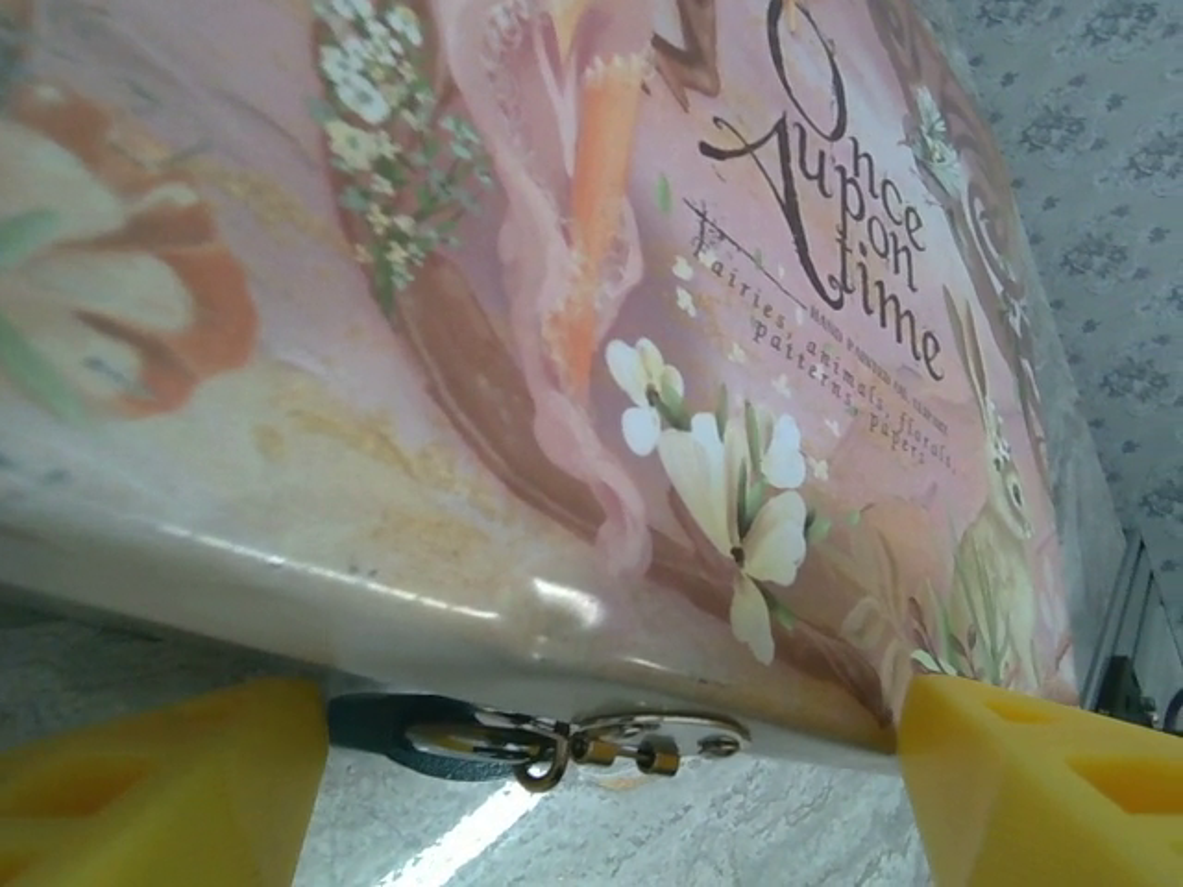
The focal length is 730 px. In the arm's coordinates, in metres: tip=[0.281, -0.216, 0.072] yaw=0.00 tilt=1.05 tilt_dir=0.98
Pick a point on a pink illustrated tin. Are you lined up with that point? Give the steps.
Pink illustrated tin: pixel (610, 315)
Where the gripper would land if lowered straight down: (610, 717)
Error right in the image ≈ -0.023 m
Error up in the image ≈ 0.039 m
Image right, in the arm's axes = (cos(yaw), sin(yaw)) = (cos(0.00), sin(0.00)) = (1.000, 0.000)
Image up, in the arm's axes = (-sin(yaw), cos(yaw)) = (0.000, 1.000)
Move = error right × image right + error up × image up = -0.023 × (1.000, 0.000) + 0.039 × (0.000, 1.000) = (-0.023, 0.039) m
Goal = tip + move = (0.281, -0.216) + (-0.023, 0.039) = (0.258, -0.177) m
Length of the move = √((-0.023)² + 0.039²) = 0.045 m
Lined up (within 0.02 m)? 0.045 ≥ 0.02, so no
